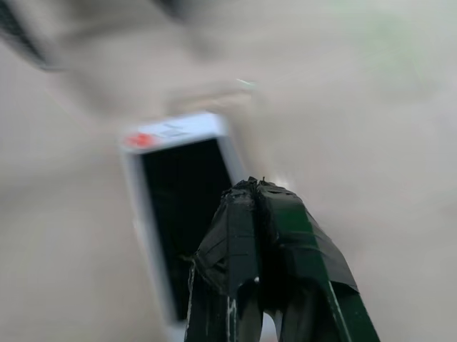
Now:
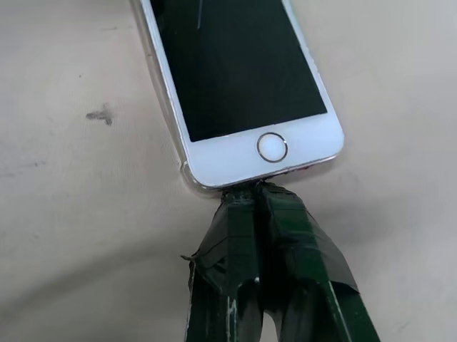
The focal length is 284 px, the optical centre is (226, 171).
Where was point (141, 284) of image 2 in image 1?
out of view
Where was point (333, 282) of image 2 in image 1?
on the gripper
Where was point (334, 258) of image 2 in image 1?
on the gripper
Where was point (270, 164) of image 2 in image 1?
hidden
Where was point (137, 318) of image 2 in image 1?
out of view
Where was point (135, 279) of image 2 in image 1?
out of view
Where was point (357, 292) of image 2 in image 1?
on the gripper
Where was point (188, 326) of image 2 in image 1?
on the gripper
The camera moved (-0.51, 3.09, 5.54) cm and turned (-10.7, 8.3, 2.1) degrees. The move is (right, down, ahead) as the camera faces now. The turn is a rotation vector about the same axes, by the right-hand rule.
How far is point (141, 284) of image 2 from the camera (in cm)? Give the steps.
Match in image 1: out of view, so can't triangulate
Depth by eye ≈ 7.9 cm
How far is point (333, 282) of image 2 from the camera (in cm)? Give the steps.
Match in image 1: it moves with the camera, so can't triangulate
Depth by eye ≈ 5.5 cm
